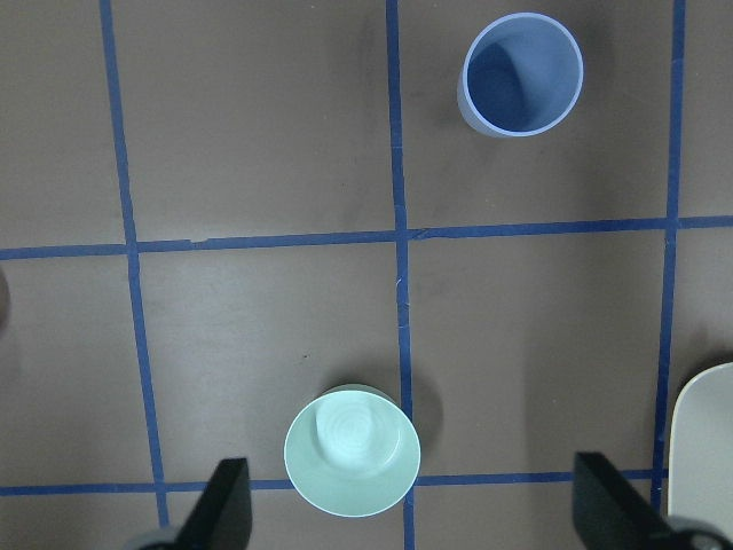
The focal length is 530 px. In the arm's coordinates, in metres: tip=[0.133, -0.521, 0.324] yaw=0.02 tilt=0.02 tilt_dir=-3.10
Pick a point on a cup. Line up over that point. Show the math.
Cup: at (352, 446)
Going straight down, the gripper lands at: (393, 302)
Error right in the picture ≈ -0.042 m
Error up in the picture ≈ -0.139 m
Picture right, in the arm's axes = (cos(yaw), sin(yaw)) = (cos(0.02), sin(0.02)) = (1.000, 0.020)
Picture up, in the arm's axes = (-sin(yaw), cos(yaw)) = (-0.020, 1.000)
Move = error right × picture right + error up × picture up = -0.042 × (1.000, 0.020) + (-0.139) × (-0.020, 1.000) = (-0.039, -0.140) m
Goal = tip + move = (0.133, -0.521) + (-0.039, -0.140) = (0.094, -0.661) m
Length of the move = √((-0.039)² + (-0.140)²) = 0.145 m
Lined up before moving (within 0.02 m)? 0.145 ≥ 0.02, so no
